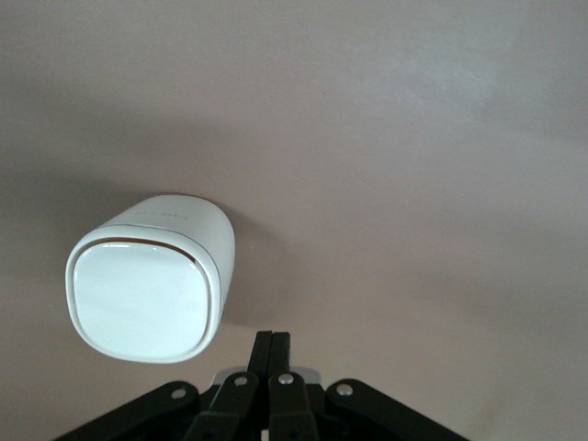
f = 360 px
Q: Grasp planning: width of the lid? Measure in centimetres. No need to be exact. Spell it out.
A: twelve centimetres
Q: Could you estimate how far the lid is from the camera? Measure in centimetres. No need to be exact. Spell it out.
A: twenty-nine centimetres
